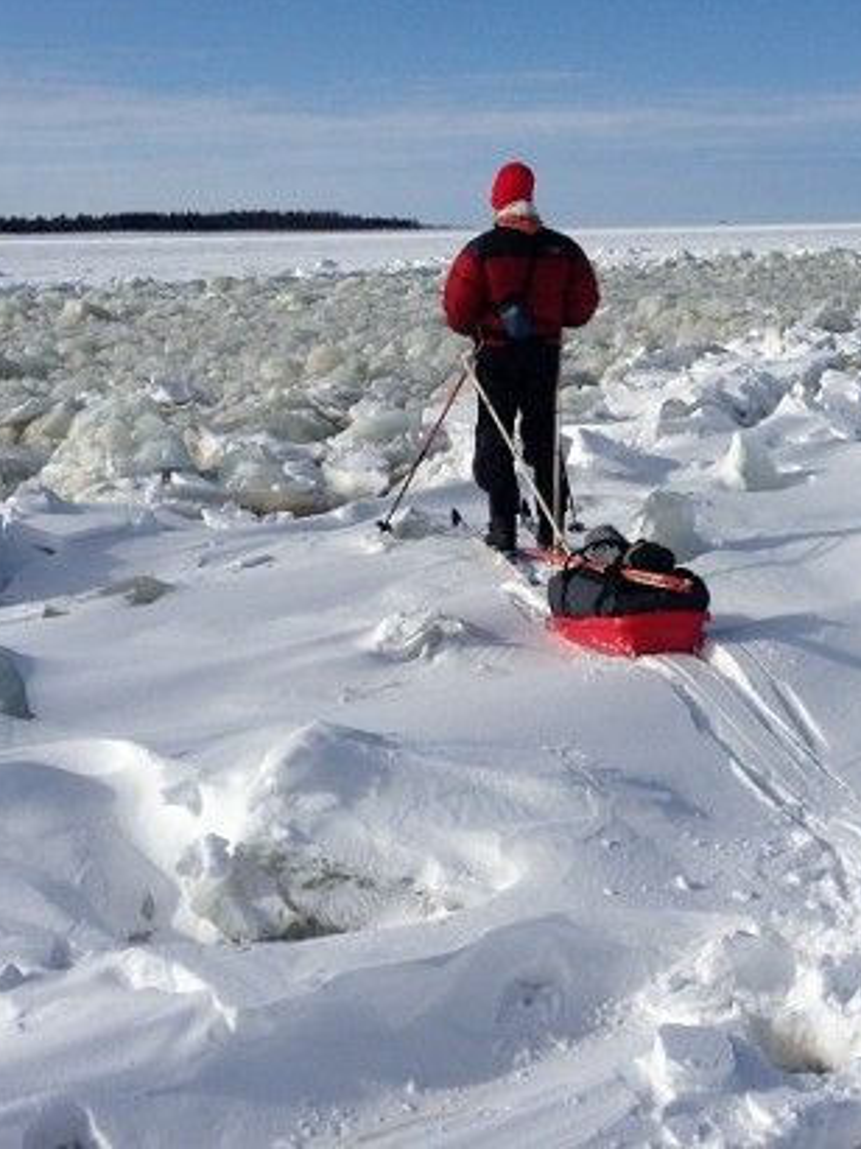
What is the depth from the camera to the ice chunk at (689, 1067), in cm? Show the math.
Opposite edges: (641, 1061), (738, 1061)
Physical span across the view ≈ 13.0 cm
Span in the image = 738 - 641 = 97 px
Focal length ≈ 1590 px
Distance from the camera = focal length * physical span / span in the image = 1590 * 13.0 / 97 = 213.1 cm
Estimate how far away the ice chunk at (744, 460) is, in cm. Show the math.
Opposite edges: (716, 470), (778, 470)
Physical span across the view ≈ 21.1 cm
Span in the image = 778 - 716 = 62 px
Distance from the camera = focal length * physical span / span in the image = 1590 * 21.1 / 62 = 541.1 cm
